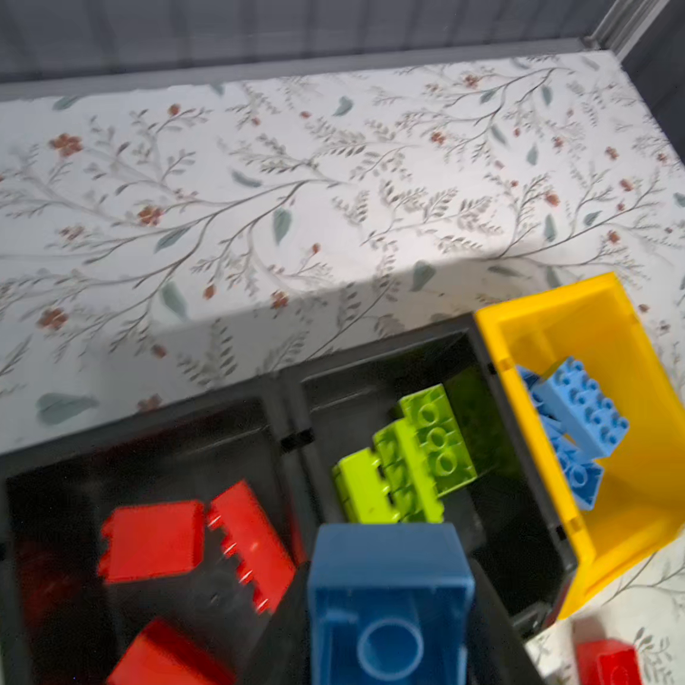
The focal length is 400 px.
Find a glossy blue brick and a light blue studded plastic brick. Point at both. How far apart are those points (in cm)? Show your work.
Glossy blue brick: pixel (407, 672), depth: about 7.1 cm
Light blue studded plastic brick: pixel (570, 394), depth: about 27.6 cm
Gap across the image: about 12.6 cm
Depth gap = 27.6 - 7.1 = 20.5 cm
Distance = sqrt(gap across the image^2 + depth gap^2) = sqrt(12.6^2 + 20.5^2) = 24.1 cm
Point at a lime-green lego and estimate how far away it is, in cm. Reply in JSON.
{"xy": [427, 409], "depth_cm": 27.3}
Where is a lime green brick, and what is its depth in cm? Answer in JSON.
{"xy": [363, 491], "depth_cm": 23.1}
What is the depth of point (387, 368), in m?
0.237
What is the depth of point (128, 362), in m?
0.253
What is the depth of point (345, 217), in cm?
32.8
